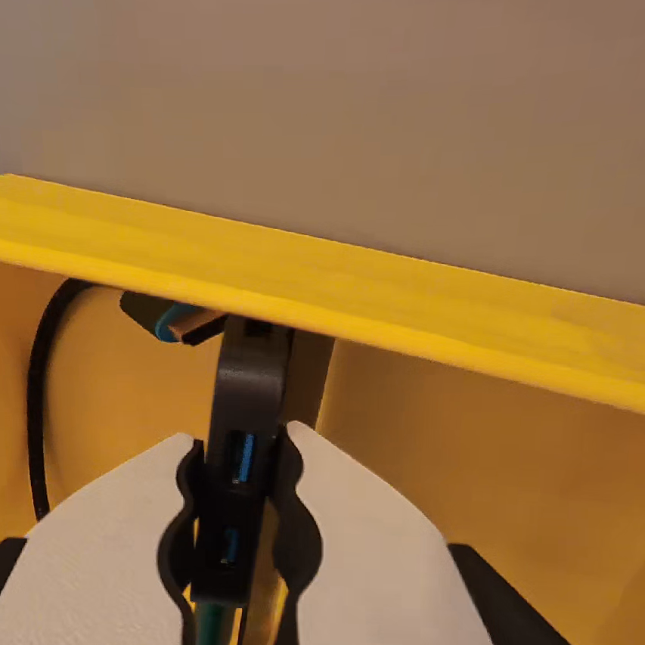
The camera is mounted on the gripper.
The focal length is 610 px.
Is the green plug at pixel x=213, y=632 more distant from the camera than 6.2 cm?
yes
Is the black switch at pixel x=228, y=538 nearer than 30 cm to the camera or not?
yes
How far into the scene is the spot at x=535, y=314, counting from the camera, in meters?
~0.154 m
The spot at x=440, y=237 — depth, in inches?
~8.3 in
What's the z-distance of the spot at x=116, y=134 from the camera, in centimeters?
~22.3 cm
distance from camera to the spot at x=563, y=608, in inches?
~9.5 in
